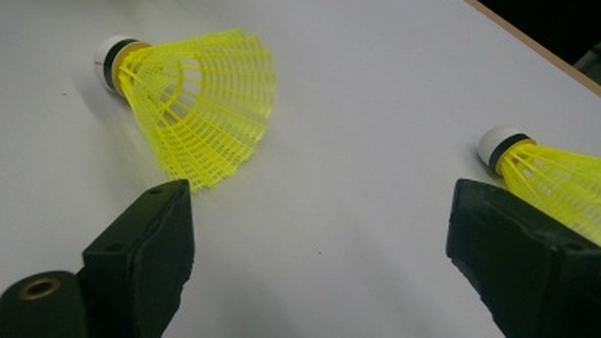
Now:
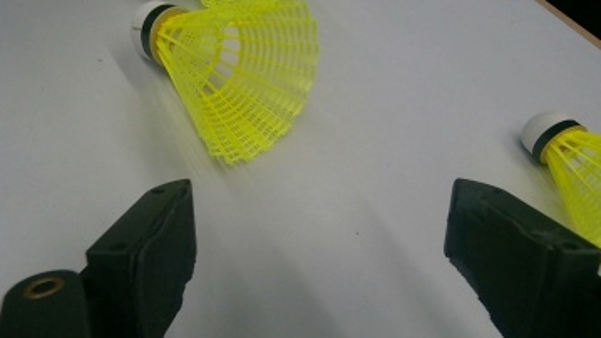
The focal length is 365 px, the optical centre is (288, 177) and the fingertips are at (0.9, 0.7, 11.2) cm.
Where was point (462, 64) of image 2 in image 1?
[421, 83]
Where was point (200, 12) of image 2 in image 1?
[160, 47]
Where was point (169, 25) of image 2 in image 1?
[130, 60]
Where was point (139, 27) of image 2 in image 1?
[102, 62]
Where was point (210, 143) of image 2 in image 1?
[172, 171]
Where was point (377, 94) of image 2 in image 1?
[338, 115]
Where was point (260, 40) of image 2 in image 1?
[220, 71]
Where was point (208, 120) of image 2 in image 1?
[171, 149]
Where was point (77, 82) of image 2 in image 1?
[41, 117]
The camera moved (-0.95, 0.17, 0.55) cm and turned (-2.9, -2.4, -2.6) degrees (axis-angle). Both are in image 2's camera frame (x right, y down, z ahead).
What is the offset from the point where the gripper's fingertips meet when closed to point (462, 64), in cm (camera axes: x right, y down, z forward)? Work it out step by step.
Same point in image 1: (421, 83)
Lens distortion: small
Without the rotation = (421, 83) rotated by (2.9, 2.4, 2.6) degrees = (445, 68)
Shift in x = 445 − 462 = -17 px
Pixels from centre = 445 − 288 = 157 px
Depth = (focal length × move right − pixels from centre × move ahead) / shift = (365 × (-0.95) − 157 × 0.55) / (-17) = (-346.75 − 86.35) / (-17) = -433.1 / (-17) = 25.5 cm
Right of the camera = (x − centre x) × depth / focal length = (462 − 288) × 25.5 / 365 = 12.2 cm
Down from the camera = (y − centre y) × depth / focal length = (64 − 177) × 25.5 / 365 = -7.9 cm
Offset = (right, down, depth) − fingertips = (12.2, -7.9, 25.5) − (0.9, 0.7, 11.2) = (11.3, -8.6, 14.3) cm
Between the fingers? no
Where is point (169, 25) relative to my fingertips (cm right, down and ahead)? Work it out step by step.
Same point in image 1: (130, 60)
Lens distortion: small
Without the rotation = (130, 60) rotated by (2.9, 2.4, 2.6) degrees = (151, 35)
Shift in x = 151 − 169 = -18 px
Pixels from centre = 151 − 288 = -137 px
Depth = (focal length × move right − pixels from centre × move ahead) / shift = (365 × (-0.95) − (-137) × 0.55) / (-18) = (-346.75 − (-75.35)) / (-18) = -271.4 / (-18) = 15.1 cm
Right of the camera = (x − centre x) × depth / focal length = (169 − 288) × 15.1 / 365 = -4.9 cm
Down from the camera = (y − centre y) × depth / focal length = (25 − 177) × 15.1 / 365 = -6.3 cm
Offset = (right, down, depth) − fingertips = (-4.9, -6.3, 15.1) − (0.9, 0.7, 11.2) = (-5.8, -7.0, 3.9) cm
Between the fingers? no
